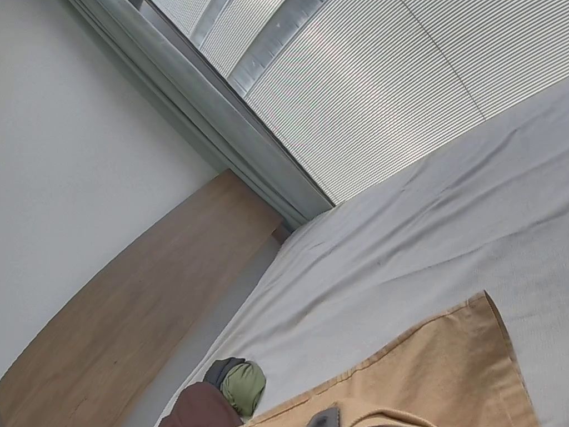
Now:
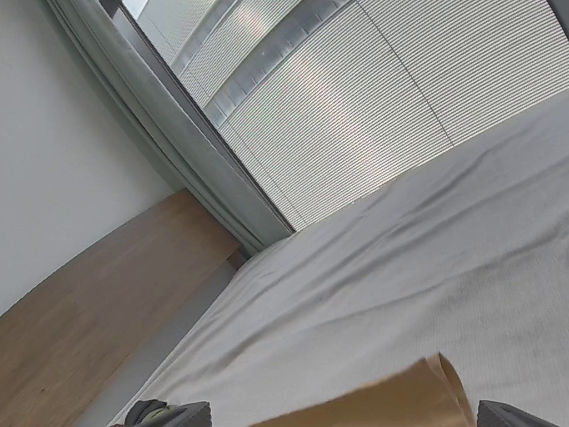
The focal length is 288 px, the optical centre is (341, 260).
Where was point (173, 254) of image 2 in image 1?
[224, 231]
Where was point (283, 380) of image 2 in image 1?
[357, 327]
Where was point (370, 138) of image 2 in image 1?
[405, 115]
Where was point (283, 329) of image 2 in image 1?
[348, 289]
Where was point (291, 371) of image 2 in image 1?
[363, 320]
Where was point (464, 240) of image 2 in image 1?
[497, 213]
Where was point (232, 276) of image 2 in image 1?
[279, 249]
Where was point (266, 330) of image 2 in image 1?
[331, 291]
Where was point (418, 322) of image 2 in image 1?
[465, 276]
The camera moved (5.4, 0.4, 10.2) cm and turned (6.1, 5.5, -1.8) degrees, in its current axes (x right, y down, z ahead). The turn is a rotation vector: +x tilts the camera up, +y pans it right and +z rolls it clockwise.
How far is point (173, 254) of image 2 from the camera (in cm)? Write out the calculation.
In image 1: (224, 231)
Lens distortion: too large to triangulate
Depth by eye ≈ 108.9 cm
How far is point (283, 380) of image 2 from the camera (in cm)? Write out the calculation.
In image 1: (357, 327)
Lens distortion: too large to triangulate
Depth by eye ≈ 36.2 cm
